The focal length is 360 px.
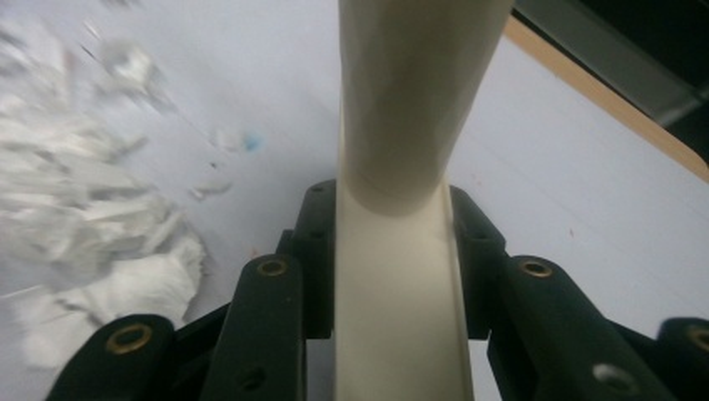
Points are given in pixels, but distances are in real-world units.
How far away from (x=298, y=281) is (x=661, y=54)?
1663 millimetres

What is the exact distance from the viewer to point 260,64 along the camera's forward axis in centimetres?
21.9

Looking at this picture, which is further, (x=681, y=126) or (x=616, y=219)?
(x=681, y=126)

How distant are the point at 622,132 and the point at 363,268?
0.350 metres

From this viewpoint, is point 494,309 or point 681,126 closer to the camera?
point 494,309

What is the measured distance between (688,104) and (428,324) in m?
1.704

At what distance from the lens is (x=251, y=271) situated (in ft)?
0.233

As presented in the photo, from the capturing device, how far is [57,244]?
137 mm

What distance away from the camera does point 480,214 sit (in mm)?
91

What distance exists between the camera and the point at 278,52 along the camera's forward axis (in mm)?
229

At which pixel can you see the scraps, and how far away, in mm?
[91,226], 144 mm

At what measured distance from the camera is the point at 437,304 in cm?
7.6

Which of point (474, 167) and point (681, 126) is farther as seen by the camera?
point (681, 126)

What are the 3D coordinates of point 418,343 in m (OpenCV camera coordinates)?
(0.013, 0.028, 0.071)

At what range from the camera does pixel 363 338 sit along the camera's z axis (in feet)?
0.236

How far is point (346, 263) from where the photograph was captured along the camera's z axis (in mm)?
82

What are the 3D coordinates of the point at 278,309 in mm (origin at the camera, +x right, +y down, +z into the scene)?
(-13, 18, 61)

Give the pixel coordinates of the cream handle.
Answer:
(402, 101)

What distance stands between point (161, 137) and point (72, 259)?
0.066 meters
